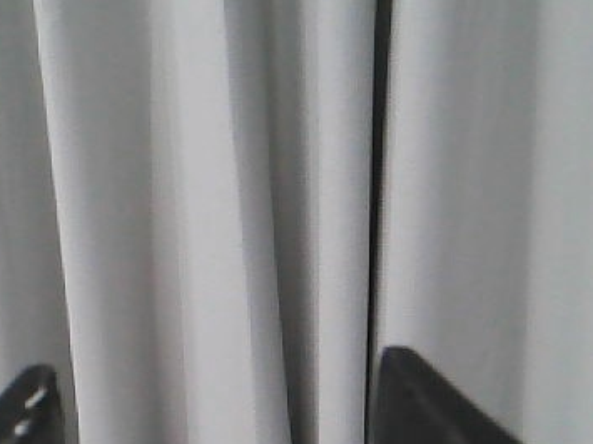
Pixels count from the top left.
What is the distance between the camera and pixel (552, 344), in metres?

About 0.665 metres from the camera.

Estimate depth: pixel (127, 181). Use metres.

About 0.657 metres from the camera.

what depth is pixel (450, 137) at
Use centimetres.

61.2 centimetres from the camera.

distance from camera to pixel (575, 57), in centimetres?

It's about 60.7 centimetres away.

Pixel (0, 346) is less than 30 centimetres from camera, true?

No.

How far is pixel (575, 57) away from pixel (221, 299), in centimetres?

Straight line: 31.5 centimetres.

